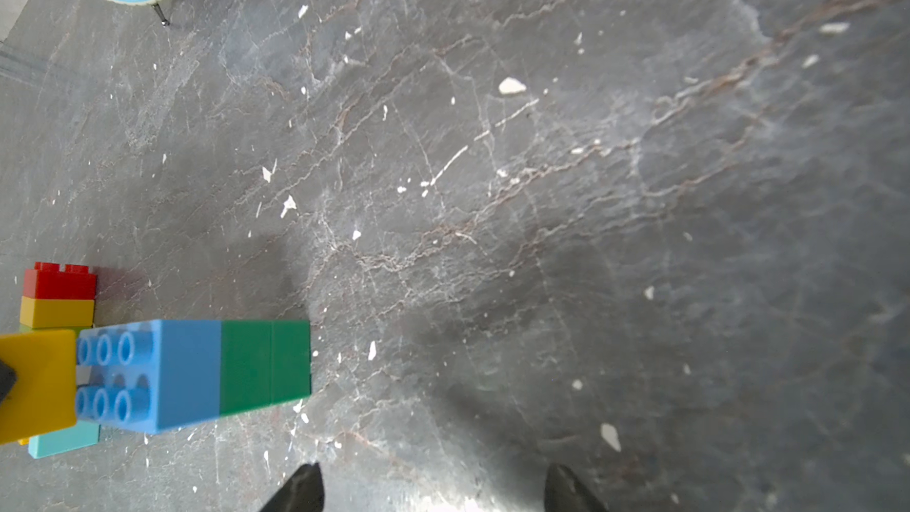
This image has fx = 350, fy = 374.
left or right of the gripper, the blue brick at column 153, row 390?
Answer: Easy: left.
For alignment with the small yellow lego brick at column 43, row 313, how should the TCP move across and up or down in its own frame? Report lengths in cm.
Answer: The gripper should go 28.1 centimeters left and 3.9 centimeters down.
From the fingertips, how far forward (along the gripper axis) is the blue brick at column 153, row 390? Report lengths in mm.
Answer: About 20 millimeters.
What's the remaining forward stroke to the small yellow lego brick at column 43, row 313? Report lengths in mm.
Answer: 144 millimeters forward.
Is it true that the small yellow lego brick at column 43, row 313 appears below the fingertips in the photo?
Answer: No.
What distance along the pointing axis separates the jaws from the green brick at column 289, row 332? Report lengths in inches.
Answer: Approximately 2.4 inches.
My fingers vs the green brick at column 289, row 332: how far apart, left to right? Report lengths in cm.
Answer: Something like 6.4 centimeters left.
